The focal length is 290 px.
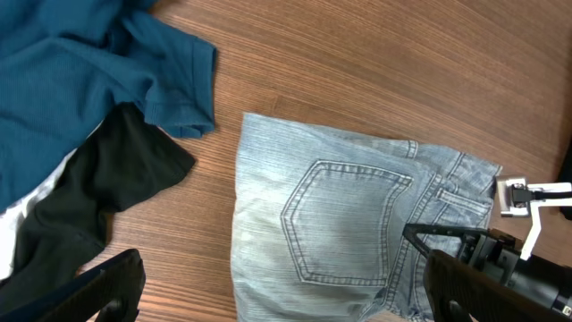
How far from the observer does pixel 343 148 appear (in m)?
0.315

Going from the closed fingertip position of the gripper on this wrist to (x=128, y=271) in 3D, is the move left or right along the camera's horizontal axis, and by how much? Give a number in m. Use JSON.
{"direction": "left", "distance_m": 0.047}

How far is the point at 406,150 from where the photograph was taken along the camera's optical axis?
34.0 cm

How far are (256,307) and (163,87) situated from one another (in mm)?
234

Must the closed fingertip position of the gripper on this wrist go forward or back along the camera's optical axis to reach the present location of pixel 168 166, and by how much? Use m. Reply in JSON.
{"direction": "forward", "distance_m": 0.175}

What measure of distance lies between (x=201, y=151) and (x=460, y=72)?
0.331 metres

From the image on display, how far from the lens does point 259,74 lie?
11.92 inches

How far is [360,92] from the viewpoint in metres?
0.332

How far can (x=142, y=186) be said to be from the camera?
0.269 m

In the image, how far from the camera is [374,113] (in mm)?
338

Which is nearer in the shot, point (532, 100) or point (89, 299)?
point (89, 299)

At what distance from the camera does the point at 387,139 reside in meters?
0.339

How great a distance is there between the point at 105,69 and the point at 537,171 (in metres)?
0.536

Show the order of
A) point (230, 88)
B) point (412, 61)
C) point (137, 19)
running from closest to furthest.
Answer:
1. point (137, 19)
2. point (230, 88)
3. point (412, 61)

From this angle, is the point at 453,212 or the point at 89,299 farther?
the point at 453,212

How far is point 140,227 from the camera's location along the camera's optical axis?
0.284 meters

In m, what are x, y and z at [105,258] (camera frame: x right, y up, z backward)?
(-0.176, -0.094, -0.279)

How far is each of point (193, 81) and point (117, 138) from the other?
85mm

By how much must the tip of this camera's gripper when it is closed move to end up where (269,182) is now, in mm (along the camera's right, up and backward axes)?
(-17, 13, -208)

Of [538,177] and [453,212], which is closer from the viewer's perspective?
[453,212]

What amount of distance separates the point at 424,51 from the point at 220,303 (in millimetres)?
373

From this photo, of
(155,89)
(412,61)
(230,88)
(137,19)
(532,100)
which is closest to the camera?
(155,89)

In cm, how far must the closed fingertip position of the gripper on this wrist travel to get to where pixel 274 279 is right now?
23.0

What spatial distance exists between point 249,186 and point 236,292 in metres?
0.114

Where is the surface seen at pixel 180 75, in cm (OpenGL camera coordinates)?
(-10.1, 8.2, -27.3)

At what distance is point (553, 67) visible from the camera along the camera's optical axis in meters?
0.400

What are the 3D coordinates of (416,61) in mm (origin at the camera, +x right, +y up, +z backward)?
(156, 121, -347)
